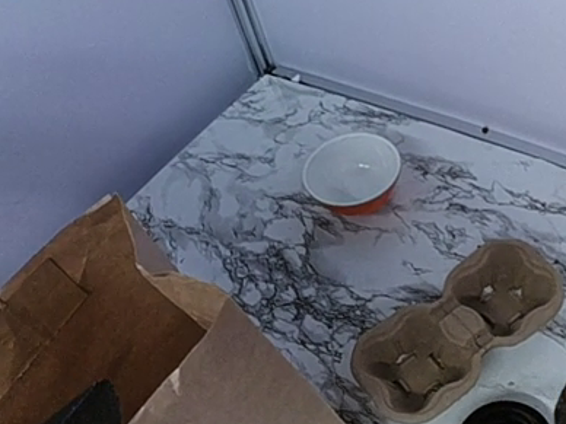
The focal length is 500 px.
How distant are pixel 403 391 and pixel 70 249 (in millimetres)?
327

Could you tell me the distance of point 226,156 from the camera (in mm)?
759

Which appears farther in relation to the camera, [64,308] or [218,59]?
[218,59]

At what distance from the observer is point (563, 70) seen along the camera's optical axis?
50.1 centimetres

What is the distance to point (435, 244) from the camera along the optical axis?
55.3cm

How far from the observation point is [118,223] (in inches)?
10.98

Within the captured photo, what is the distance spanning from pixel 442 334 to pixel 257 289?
9.09 inches

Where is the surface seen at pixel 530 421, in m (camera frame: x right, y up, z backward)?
(0.213, -0.192, -0.384)

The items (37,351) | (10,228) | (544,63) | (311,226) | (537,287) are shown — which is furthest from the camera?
(10,228)

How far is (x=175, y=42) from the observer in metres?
0.770

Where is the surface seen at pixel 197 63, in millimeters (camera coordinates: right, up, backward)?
(-147, 248, -817)

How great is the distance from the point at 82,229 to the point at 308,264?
13.98 inches

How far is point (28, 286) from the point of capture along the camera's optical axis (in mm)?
255

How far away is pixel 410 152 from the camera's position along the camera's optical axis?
65.3 centimetres

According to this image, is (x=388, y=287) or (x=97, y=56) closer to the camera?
(x=388, y=287)

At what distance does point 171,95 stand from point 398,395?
59.1 centimetres

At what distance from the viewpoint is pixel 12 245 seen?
2.250 ft

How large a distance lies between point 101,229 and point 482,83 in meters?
0.523

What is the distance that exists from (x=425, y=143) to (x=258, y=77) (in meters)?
0.389

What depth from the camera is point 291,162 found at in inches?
27.88

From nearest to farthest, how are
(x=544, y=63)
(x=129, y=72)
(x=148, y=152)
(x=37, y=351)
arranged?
(x=37, y=351), (x=544, y=63), (x=129, y=72), (x=148, y=152)

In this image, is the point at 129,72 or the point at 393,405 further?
the point at 129,72

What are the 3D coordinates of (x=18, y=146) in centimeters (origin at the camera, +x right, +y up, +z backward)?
(-37.7, 8.4, -64.4)
